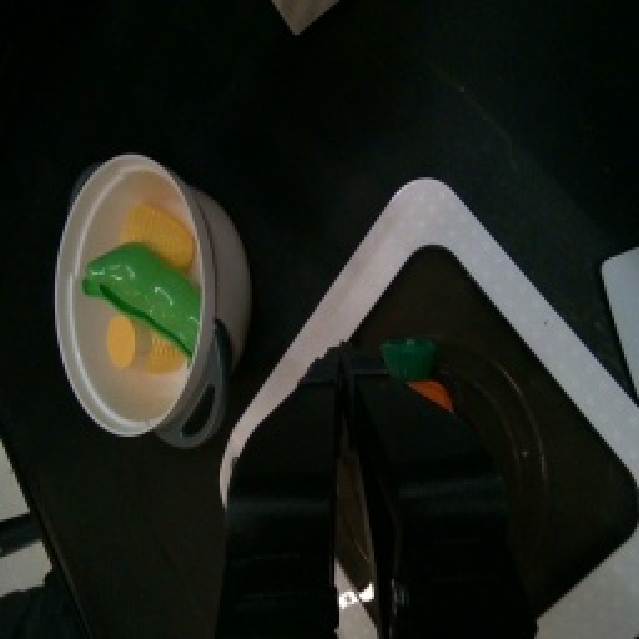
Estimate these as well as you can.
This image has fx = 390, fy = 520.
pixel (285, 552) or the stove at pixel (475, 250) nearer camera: pixel (285, 552)
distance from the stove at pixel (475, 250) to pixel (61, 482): 36.5 centimeters
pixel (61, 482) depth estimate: 34.1 centimeters
